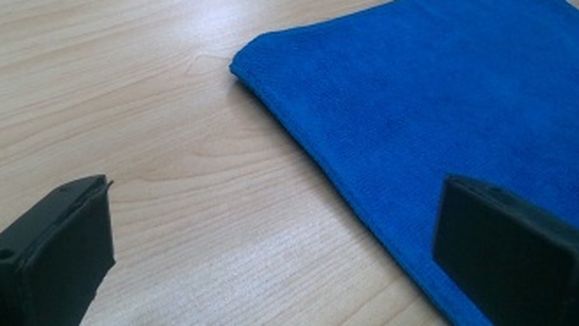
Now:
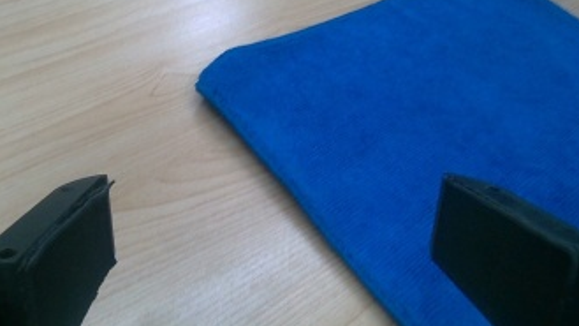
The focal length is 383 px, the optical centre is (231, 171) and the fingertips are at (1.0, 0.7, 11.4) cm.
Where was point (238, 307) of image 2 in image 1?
[273, 274]
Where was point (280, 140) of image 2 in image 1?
[311, 121]
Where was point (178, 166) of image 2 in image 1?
[213, 142]
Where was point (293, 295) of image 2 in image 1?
[324, 265]
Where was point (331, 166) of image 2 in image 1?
[360, 148]
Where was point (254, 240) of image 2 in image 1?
[286, 213]
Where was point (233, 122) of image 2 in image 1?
[266, 102]
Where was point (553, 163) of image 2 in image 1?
[572, 154]
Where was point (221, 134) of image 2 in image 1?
[254, 114]
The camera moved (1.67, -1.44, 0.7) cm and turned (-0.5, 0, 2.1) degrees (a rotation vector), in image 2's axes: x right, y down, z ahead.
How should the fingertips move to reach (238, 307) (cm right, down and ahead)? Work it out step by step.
In image 1: (273, 274)
Lens distortion: small
With the camera's turn undone = (273, 274) rotated by (0.5, 0, -2.1) degrees = (277, 269)
Shift in x = 277 - 238 = 39 px
Pixels from centre = 277 - 231 = 46 px
Depth = (focal length * move right - pixels from centre * move ahead) / shift = (383 * 1.67 - 46 * 0.7) / 39 = (639.61 - 32.2) / 39 = 607.41 / 39 = 15.6 cm
Right of the camera = (x - centre x) * depth / focal length = (238 - 231) * 15.6 / 383 = 0.3 cm
Down from the camera = (y - centre y) * depth / focal length = (307 - 171) * 15.6 / 383 = 5.5 cm
Offset = (right, down, depth) - fingertips = (0.3, 5.5, 15.6) - (1.0, 0.7, 11.4) = (-0.7, 4.8, 4.2) cm
Between the fingers? no
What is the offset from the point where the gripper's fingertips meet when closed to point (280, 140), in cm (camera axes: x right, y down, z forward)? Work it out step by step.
In image 1: (311, 121)
Lens distortion: small
With the camera's turn undone = (311, 121) rotated by (0.5, 0, -2.1) degrees = (309, 115)
Shift in x = 309 - 280 = 29 px
Pixels from centre = 309 - 231 = 78 px
Depth = (focal length * move right - pixels from centre * move ahead) / shift = (383 * 1.67 - 78 * 0.7) / 29 = (639.61 - 54.6) / 29 = 585.01 / 29 = 20.2 cm
Right of the camera = (x - centre x) * depth / focal length = (280 - 231) * 20.2 / 383 = 2.6 cm
Down from the camera = (y - centre y) * depth / focal length = (140 - 171) * 20.2 / 383 = -1.6 cm
Offset = (right, down, depth) - fingertips = (2.6, -1.6, 20.2) - (1.0, 0.7, 11.4) = (1.6, -2.3, 8.8) cm
Between the fingers? no
